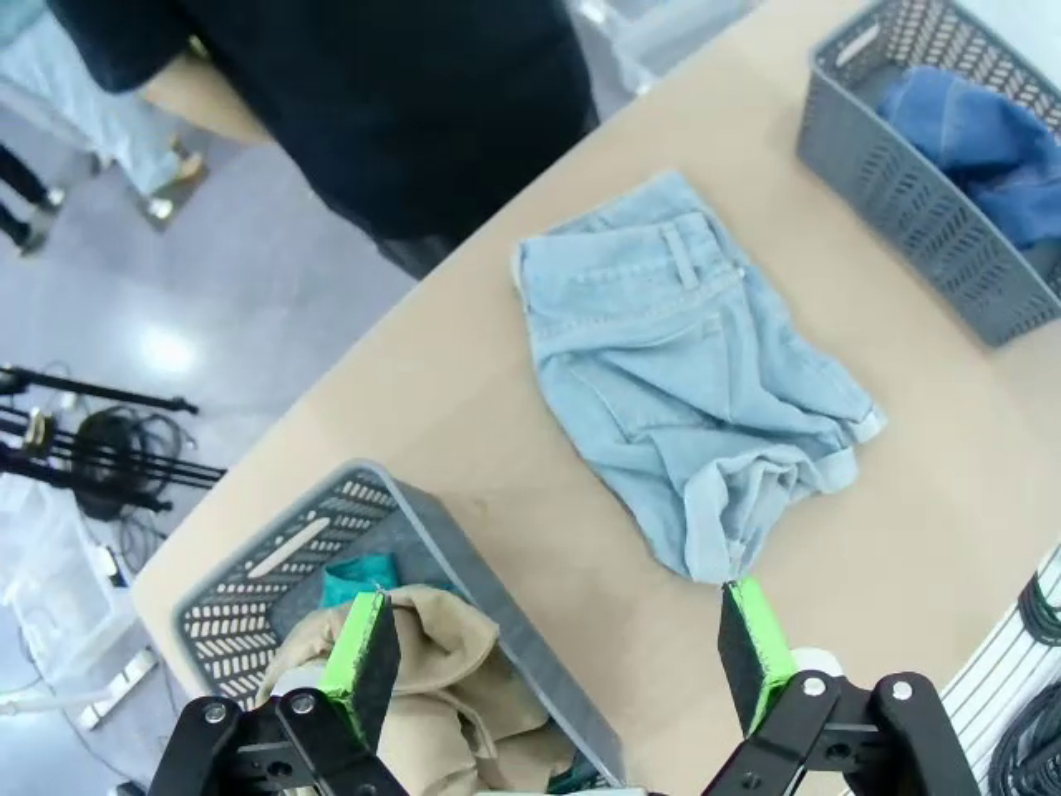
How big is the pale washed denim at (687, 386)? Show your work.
True size ≈ 27.6 cm
Opposite edges: (555, 230), (787, 505)
Size in pixels = √((787 - 555)² + (505 - 230)²) = 360 px
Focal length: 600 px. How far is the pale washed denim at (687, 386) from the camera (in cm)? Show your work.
Distance = focal length · true size / size in pixels = 600 · 27.6 / 360 = 46.0 cm
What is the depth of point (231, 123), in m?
0.509
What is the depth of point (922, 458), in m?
0.430
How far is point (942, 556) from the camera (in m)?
0.411
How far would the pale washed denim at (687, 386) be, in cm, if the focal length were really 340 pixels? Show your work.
Distance = focal length · true size / size in pixels = 340 · 27.6 / 360 = 26.1 cm
